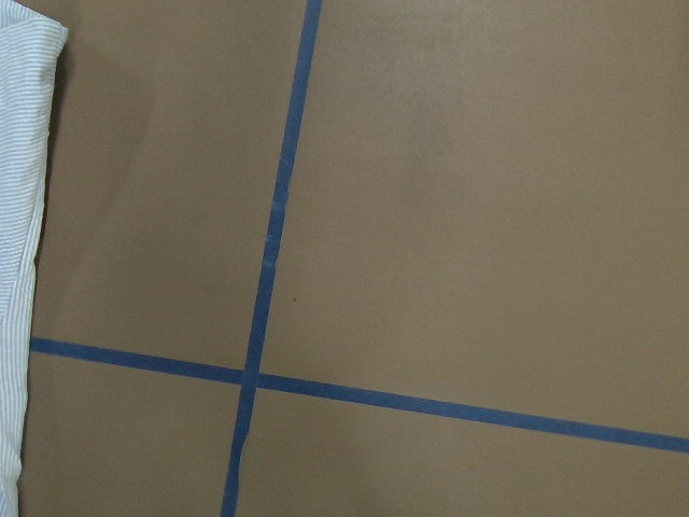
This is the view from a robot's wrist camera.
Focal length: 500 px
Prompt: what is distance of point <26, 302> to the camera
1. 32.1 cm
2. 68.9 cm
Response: 1

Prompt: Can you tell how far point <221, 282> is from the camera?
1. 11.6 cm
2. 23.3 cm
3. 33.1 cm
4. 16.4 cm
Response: 3

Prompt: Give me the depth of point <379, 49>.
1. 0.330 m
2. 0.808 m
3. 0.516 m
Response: 1

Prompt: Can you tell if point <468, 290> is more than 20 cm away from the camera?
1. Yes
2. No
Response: 1

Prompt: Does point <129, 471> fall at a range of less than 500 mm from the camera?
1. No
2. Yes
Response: 2

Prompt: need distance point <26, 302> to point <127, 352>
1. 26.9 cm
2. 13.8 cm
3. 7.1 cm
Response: 3

